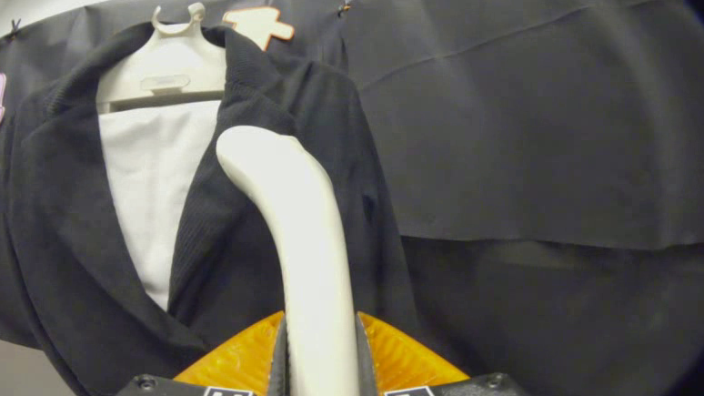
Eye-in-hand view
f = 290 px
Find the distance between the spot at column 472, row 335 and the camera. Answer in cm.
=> 51.2 centimeters
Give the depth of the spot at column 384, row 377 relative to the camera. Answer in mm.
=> 81 millimeters
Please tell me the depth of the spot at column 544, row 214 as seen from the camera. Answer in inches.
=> 14.4 inches
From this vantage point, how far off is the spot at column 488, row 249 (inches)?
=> 18.1 inches
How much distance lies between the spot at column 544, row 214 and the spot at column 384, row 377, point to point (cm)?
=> 39.7 centimeters
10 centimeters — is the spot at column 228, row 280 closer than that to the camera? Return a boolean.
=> false
